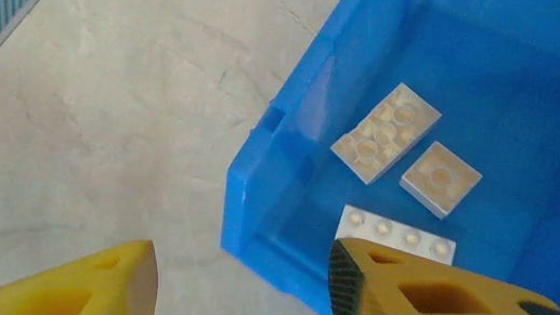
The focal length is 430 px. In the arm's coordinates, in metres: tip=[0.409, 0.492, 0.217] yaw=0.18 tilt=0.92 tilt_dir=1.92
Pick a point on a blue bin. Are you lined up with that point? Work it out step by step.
Blue bin: pixel (323, 133)
Where the gripper would land if it went straight down: (302, 286)
Error right in the picture ≈ 0.018 m
Error up in the picture ≈ 0.085 m
Picture right, in the arm's axes = (cos(yaw), sin(yaw)) = (cos(0.18), sin(0.18)) = (0.984, 0.179)
Picture up, in the arm's axes = (-sin(yaw), cos(yaw)) = (-0.179, 0.984)
Move = error right × picture right + error up × picture up = 0.018 × (0.984, 0.179) + 0.085 × (-0.179, 0.984) = (0.002, 0.087) m
Target = tip + move = (0.409, 0.492) + (0.002, 0.087) = (0.411, 0.579) m
Distance to move = √(0.002² + 0.087²) = 0.087 m
Lined up (within 0.02 m)? 0.087 ≥ 0.02, so no
